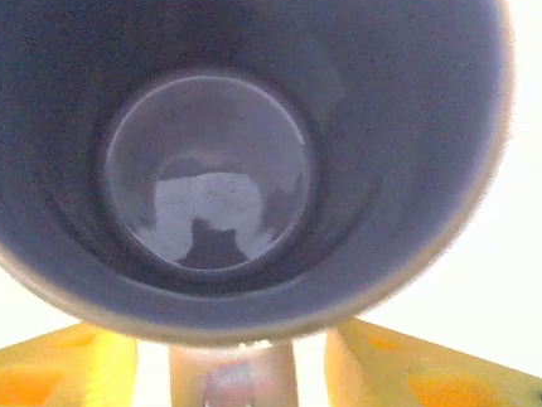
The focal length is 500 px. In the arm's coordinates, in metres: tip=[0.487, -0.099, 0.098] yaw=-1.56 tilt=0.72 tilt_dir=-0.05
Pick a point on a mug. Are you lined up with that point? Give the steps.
Mug: at (208, 112)
Where the gripper would land if lowered straight down: (217, 317)
Offset right in the image ~ -0.004 m
Offset up in the image ~ 0.060 m
Image right, in the arm's axes = (cos(yaw), sin(yaw)) = (cos(-1.56), sin(-1.56)) = (0.011, -1.000)
Image up, in the arm's axes = (-sin(yaw), cos(yaw)) = (1.000, 0.011)
Move = offset right * image right + offset up * image up = -0.004 * (0.011, -1.000) + 0.060 * (1.000, 0.011) = (0.060, 0.005) m
Target = tip + move = (0.487, -0.099) + (0.060, 0.005) = (0.547, -0.094) m
Distance to move = sqrt(0.060**2 + 0.005**2) = 0.060 m
Lined up (within 0.02 m)? 0.060 >= 0.02, so no
